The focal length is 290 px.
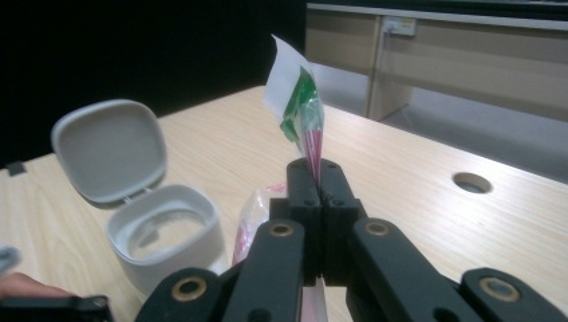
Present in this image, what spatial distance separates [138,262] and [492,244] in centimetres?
35.3

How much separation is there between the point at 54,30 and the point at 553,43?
1.70m

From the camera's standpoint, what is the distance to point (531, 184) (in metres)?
0.41

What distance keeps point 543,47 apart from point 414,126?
77.8cm

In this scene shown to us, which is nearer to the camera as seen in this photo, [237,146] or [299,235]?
[299,235]

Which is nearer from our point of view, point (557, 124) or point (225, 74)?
point (225, 74)

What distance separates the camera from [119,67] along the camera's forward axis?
794mm

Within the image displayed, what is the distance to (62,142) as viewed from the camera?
0.648 feet

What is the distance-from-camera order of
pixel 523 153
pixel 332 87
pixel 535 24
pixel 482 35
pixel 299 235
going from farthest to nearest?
pixel 332 87 > pixel 523 153 > pixel 482 35 > pixel 535 24 > pixel 299 235

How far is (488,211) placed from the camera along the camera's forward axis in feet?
1.20

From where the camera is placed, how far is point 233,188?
41.4cm

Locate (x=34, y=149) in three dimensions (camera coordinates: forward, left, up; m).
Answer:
(0.720, 0.621, 0.028)

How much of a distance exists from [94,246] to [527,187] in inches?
22.29

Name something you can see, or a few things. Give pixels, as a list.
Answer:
- container (168, 235)

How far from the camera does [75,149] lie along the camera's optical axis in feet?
0.68

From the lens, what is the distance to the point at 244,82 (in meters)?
1.12

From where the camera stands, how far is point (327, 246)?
0.257 ft

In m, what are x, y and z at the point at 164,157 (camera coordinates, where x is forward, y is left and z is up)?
(0.256, 0.105, 0.003)
